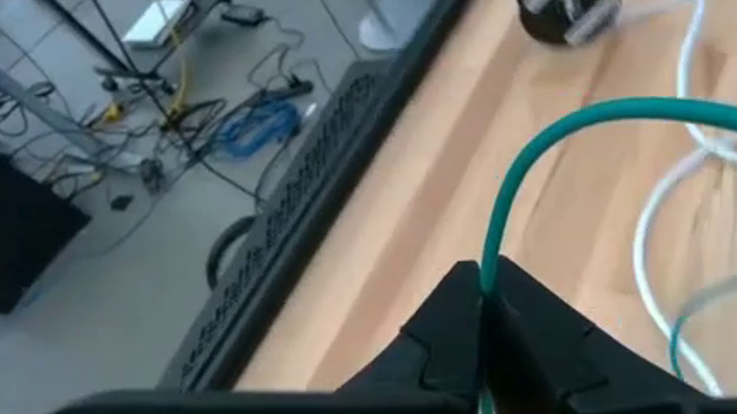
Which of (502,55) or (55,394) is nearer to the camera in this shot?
(502,55)

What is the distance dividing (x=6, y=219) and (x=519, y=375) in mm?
2404

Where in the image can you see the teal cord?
[485,270]

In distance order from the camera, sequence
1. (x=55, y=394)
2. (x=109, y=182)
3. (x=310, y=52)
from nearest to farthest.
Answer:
(x=55, y=394) → (x=310, y=52) → (x=109, y=182)

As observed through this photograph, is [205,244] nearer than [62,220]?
Yes

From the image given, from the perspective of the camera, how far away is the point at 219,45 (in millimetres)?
2614

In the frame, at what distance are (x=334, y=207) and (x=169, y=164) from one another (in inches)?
77.40

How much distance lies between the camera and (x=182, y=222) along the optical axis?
1947mm

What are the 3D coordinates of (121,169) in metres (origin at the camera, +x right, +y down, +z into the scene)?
(-0.988, -0.155, 2.367)

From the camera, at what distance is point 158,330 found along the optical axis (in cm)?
169.4

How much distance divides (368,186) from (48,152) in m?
2.524

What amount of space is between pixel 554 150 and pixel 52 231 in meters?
2.276

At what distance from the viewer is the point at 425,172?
15.08 inches

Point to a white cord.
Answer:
[662,194]

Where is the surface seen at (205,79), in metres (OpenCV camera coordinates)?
(-0.690, -0.547, 2.464)

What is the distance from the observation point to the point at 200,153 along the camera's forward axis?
6.977 ft

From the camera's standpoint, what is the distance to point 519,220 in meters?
0.319

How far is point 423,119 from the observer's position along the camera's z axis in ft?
1.367

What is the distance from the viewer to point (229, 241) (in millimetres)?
1742
